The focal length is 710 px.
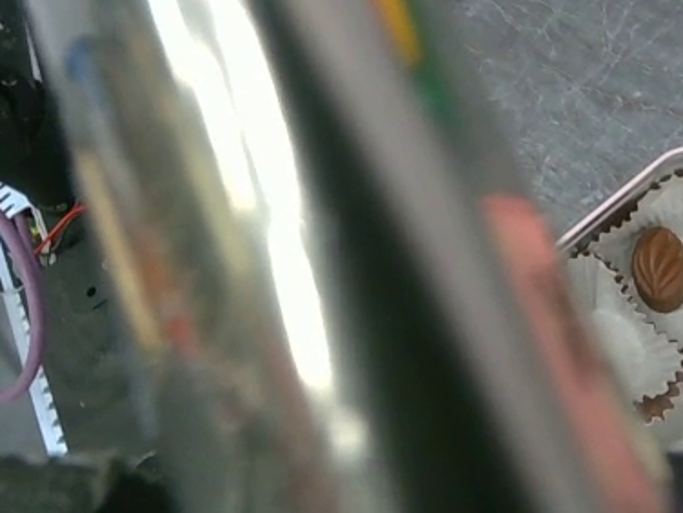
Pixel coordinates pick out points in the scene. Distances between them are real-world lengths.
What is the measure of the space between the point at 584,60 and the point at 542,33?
30 mm

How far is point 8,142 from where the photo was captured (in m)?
0.375

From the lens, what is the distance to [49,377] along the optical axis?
16.61 inches

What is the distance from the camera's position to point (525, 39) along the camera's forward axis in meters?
0.375

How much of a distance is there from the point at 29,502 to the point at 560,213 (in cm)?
32.5

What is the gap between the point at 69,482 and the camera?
3.6 centimetres

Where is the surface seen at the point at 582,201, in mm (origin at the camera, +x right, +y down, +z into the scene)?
(116, -27, 332)

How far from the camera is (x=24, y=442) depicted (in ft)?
1.360

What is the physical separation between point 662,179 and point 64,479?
0.293 meters

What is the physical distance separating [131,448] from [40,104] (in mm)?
190

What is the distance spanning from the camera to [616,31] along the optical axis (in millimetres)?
354

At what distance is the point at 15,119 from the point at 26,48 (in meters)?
0.038

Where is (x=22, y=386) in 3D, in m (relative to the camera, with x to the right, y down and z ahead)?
(-0.181, 0.073, 0.419)

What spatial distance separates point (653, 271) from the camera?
0.289m

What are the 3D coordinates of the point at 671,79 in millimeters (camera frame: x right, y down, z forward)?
(162, -87, 334)

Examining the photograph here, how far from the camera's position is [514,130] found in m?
0.359

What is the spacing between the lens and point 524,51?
1.223 ft

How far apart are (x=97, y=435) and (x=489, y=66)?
0.291 meters
